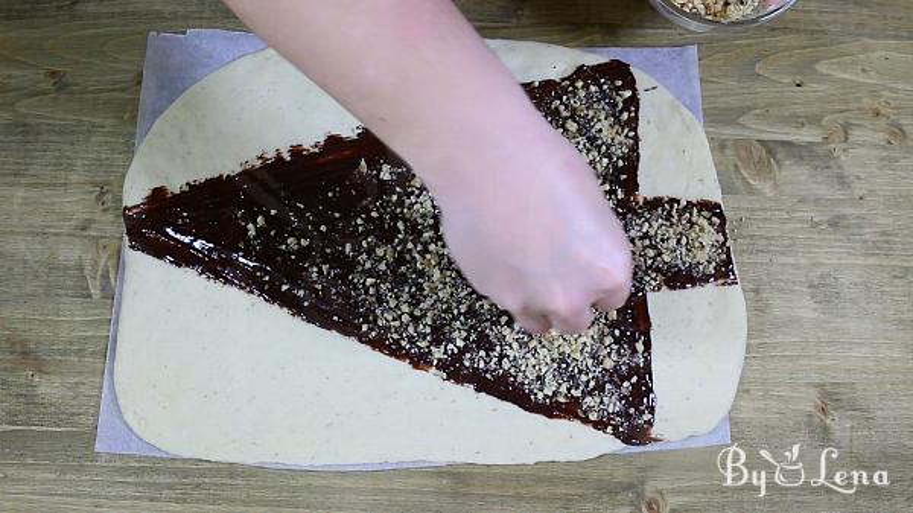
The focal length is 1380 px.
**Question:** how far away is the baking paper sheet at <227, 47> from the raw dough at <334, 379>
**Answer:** approx. 24.7 cm

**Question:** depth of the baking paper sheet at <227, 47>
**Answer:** approx. 96.0 cm

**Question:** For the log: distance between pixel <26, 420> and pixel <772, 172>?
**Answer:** approx. 53.0 cm

